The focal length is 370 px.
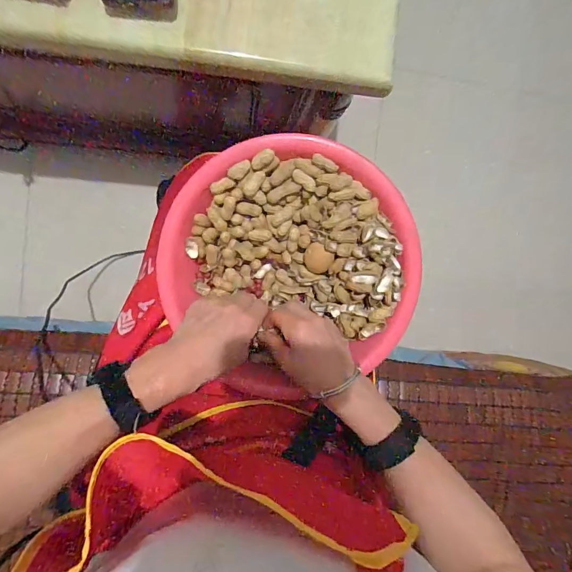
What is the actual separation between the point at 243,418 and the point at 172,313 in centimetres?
12.9

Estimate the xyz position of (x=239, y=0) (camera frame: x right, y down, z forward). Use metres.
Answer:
(-0.054, -0.333, 0.427)

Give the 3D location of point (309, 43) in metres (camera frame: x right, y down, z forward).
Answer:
(0.029, -0.299, 0.451)

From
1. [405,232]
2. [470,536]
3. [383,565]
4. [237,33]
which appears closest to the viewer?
[383,565]

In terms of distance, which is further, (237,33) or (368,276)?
(237,33)

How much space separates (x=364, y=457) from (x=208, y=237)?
26.6 centimetres

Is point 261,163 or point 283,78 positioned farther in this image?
point 283,78

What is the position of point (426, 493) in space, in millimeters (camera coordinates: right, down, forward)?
(128, 189, 333)

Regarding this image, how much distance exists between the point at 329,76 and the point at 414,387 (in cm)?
45.6

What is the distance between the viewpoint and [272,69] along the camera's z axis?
1.483 feet

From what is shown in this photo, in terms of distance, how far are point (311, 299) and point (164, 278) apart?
0.549 feet

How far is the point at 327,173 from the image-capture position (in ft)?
1.208

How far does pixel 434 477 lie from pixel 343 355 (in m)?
0.137

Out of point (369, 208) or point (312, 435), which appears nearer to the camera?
point (312, 435)

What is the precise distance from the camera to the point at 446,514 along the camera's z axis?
12.51 inches

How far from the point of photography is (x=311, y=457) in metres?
0.323

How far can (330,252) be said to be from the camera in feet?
1.264

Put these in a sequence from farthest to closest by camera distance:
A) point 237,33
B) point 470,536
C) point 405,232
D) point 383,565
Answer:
point 237,33
point 405,232
point 470,536
point 383,565

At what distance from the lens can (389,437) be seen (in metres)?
0.331

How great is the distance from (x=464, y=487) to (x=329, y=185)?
30.9 centimetres

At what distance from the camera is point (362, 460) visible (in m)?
0.323

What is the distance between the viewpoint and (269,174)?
0.376m

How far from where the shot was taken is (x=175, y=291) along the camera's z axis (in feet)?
1.264
